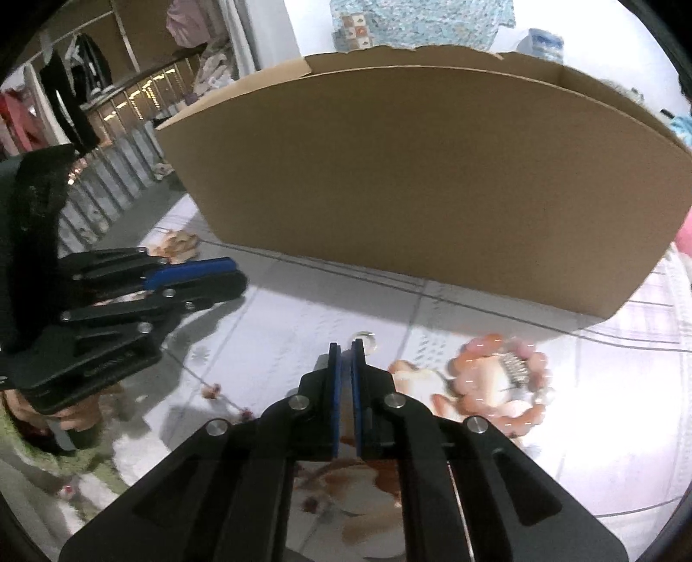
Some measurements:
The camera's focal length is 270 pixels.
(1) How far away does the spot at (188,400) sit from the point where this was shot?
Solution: 132 mm
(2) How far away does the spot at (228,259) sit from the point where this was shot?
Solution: 159 mm
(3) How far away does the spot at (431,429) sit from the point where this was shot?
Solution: 65 mm
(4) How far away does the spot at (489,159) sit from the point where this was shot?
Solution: 73 mm
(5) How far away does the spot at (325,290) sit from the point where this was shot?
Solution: 160 mm
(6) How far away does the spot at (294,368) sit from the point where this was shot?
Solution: 134 mm
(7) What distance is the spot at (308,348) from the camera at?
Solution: 139 mm
